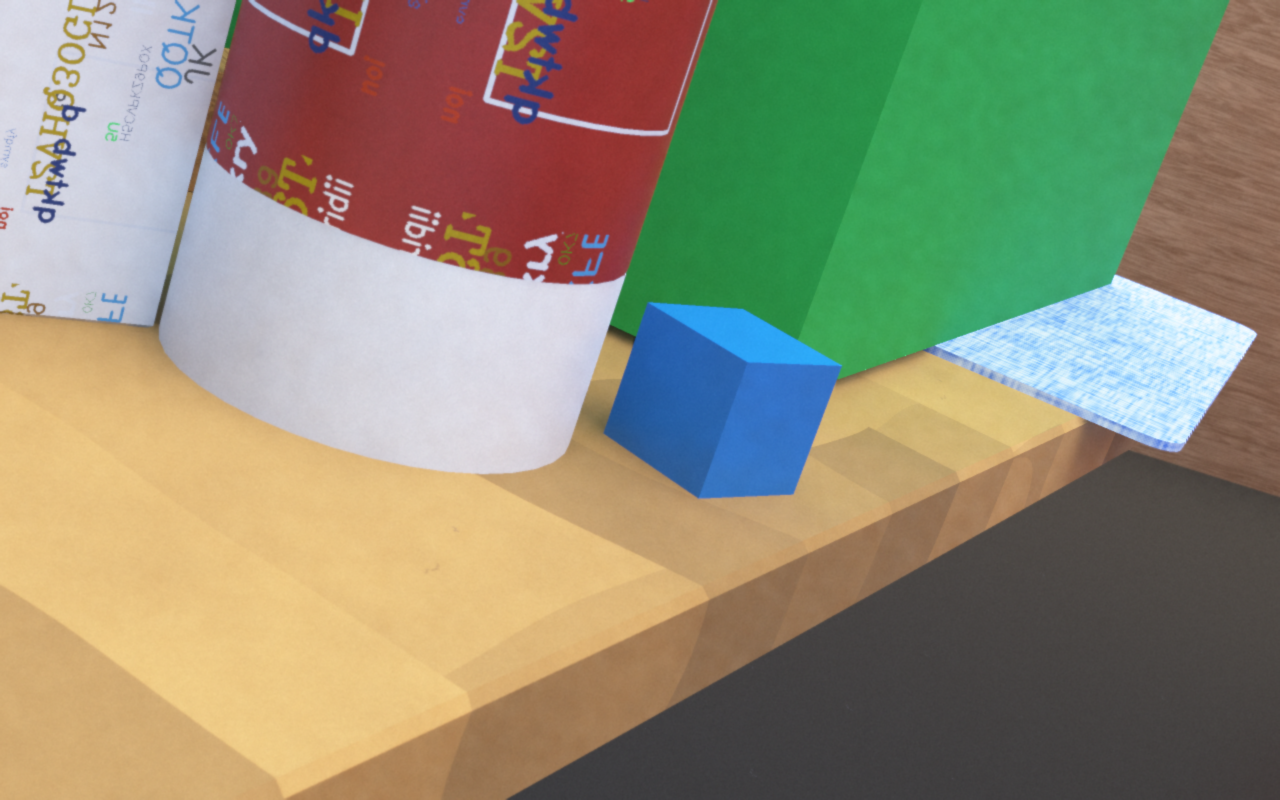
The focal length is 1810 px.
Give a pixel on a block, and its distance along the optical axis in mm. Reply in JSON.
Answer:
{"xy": [720, 401], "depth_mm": 372}

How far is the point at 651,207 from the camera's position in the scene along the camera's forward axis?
1.513ft

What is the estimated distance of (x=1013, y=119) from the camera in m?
0.541

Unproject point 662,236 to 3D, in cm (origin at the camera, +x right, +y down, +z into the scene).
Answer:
(0.6, -4.2, 46.1)

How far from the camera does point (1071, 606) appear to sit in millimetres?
3092

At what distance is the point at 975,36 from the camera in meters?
0.472

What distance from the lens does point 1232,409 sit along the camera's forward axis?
4.259 metres

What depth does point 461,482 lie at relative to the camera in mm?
342

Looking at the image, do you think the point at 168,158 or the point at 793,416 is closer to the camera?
the point at 168,158

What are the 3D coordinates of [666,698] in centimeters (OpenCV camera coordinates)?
(0.5, 5.5, 33.6)

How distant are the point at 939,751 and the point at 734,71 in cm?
204.0

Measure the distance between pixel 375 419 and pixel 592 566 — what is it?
0.163 ft

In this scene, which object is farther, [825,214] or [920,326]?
[920,326]

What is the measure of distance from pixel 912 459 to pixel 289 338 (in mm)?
182

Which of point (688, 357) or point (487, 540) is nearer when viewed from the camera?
point (487, 540)

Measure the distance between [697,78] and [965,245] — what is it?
13.7 centimetres

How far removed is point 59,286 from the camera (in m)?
0.351

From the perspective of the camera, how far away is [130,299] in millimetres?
360
